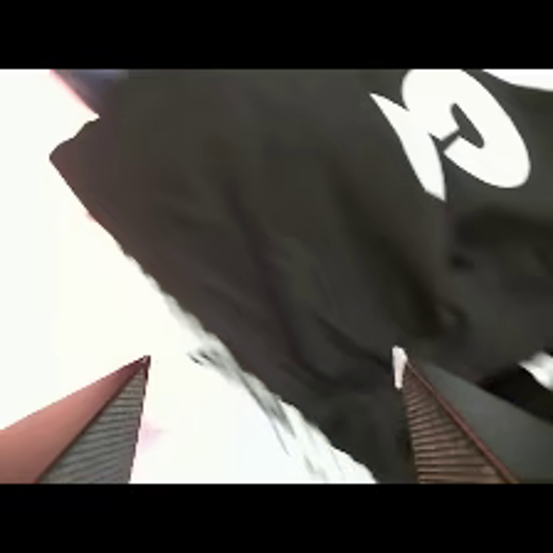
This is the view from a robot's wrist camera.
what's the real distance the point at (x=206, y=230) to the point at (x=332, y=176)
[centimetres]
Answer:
8.0
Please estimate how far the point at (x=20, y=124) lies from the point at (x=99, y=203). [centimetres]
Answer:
7.0
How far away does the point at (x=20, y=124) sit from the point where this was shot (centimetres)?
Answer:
35.2
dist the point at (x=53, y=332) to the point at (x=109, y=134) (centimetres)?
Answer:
12.1
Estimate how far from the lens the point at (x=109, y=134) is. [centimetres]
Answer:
33.9
